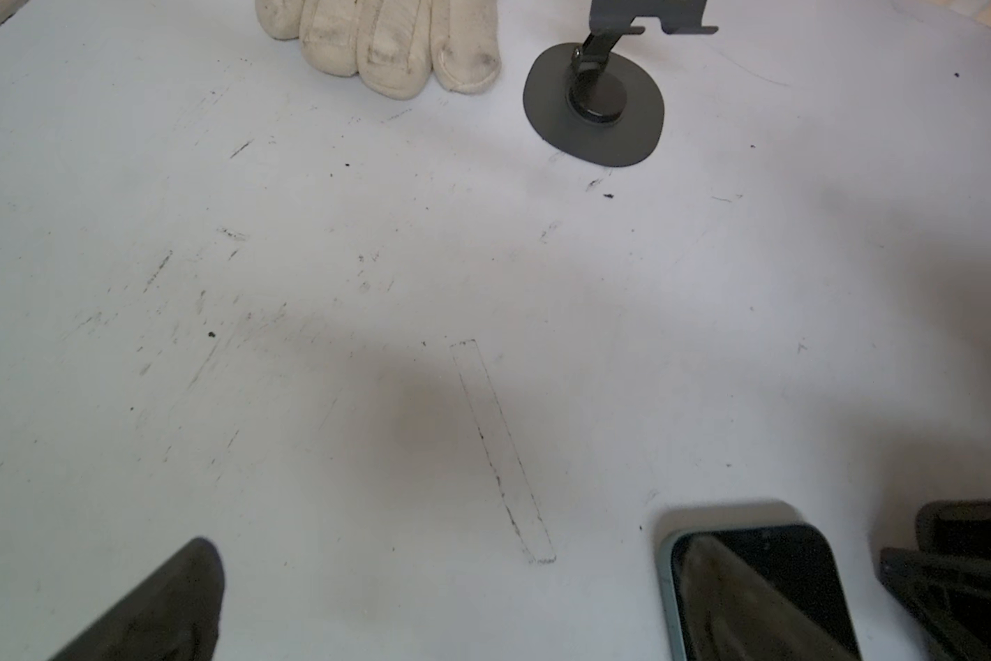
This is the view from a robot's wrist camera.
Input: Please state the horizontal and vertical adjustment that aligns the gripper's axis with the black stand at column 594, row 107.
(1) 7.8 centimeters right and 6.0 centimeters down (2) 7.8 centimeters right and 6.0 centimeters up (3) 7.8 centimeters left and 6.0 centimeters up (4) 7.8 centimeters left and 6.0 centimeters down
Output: (2)
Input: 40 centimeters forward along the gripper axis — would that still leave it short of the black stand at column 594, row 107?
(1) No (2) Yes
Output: (1)
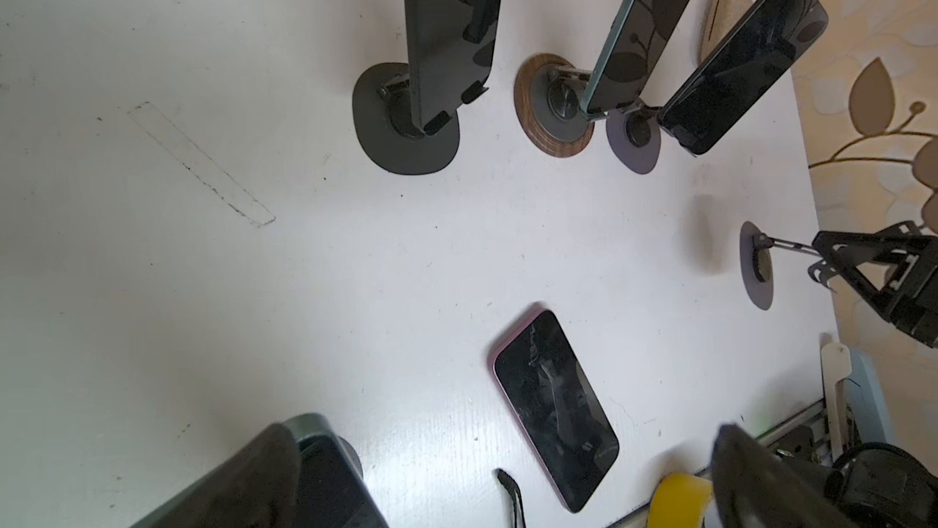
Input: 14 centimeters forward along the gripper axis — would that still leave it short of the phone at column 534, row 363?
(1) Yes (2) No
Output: (1)
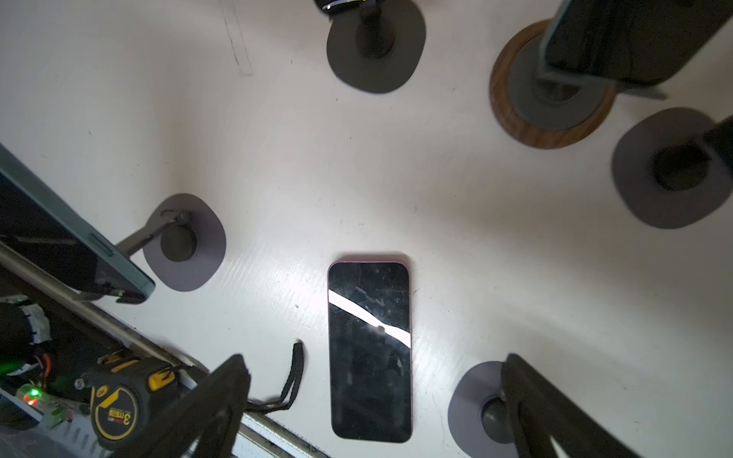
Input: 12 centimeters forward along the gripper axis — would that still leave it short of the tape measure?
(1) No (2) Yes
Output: (1)
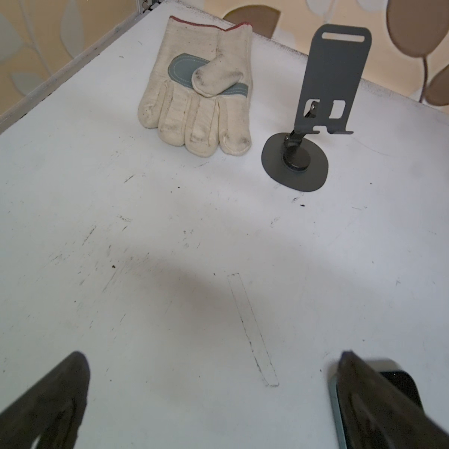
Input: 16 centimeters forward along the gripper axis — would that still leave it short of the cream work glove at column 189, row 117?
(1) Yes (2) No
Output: (1)
